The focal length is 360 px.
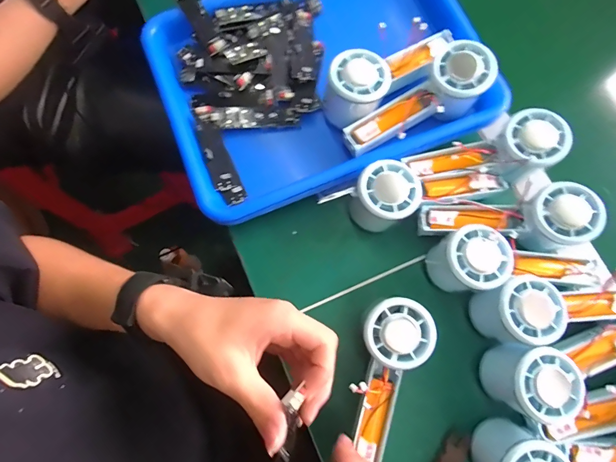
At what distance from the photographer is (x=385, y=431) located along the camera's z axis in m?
0.305

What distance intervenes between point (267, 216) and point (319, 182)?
68 mm

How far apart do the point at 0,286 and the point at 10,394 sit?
0.285ft

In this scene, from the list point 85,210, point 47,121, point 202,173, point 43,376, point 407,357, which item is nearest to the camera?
point 43,376

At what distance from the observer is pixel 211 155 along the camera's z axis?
36.7 centimetres

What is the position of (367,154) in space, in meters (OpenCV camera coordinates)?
(0.059, -0.076, 0.353)

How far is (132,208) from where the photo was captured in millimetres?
972

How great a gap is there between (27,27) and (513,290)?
588 millimetres

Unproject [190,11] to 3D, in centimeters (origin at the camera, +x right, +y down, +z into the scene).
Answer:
(-13.1, -24.4, 39.7)

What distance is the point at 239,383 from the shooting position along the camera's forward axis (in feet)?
0.775

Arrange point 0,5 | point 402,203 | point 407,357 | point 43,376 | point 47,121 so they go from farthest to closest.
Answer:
point 47,121, point 0,5, point 402,203, point 407,357, point 43,376

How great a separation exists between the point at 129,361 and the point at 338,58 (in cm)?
33.7

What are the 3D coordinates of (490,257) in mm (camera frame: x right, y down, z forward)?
(159, 23, 311)

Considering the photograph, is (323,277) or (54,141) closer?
(323,277)

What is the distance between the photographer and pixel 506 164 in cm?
34.8

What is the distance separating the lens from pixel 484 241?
31.7cm

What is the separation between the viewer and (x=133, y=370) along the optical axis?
31.6 cm

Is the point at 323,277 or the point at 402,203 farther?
the point at 323,277

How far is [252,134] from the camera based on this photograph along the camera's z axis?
383 millimetres

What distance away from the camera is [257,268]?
366mm

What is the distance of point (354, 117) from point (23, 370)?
33.3 centimetres

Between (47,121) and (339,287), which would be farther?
(47,121)
